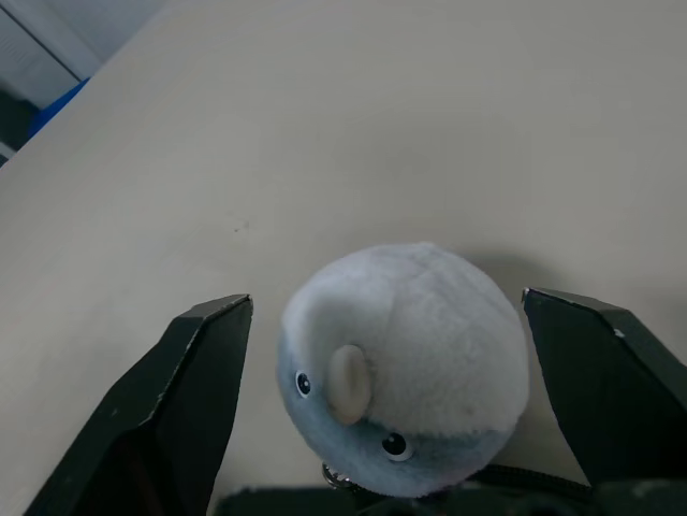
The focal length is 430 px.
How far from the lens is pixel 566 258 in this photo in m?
0.14

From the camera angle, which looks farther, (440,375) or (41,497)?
(440,375)

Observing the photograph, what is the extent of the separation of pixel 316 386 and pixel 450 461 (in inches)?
1.34

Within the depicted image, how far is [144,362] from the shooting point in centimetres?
6.7

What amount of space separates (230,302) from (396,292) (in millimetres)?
41

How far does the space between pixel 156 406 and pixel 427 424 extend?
5.8cm

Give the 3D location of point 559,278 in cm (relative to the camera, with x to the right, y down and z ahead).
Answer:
(7.5, 0.7, 14.1)

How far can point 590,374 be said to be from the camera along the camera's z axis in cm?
7.9

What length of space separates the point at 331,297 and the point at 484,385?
0.04m

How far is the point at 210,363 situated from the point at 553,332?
0.07 meters

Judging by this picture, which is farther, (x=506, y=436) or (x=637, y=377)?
(x=506, y=436)

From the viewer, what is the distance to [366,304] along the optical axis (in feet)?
0.33

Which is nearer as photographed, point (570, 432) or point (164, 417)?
point (164, 417)

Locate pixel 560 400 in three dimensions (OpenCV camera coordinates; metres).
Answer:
(0.049, 0.031, 0.093)

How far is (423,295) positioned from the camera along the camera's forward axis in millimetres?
99

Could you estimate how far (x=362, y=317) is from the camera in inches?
3.94

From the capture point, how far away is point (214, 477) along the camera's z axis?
0.261ft

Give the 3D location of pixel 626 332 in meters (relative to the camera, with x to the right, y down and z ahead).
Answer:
(0.050, 0.013, 0.072)

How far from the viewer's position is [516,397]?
92 millimetres

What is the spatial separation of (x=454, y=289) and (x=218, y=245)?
6.77 inches

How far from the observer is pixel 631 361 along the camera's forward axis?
6.8cm
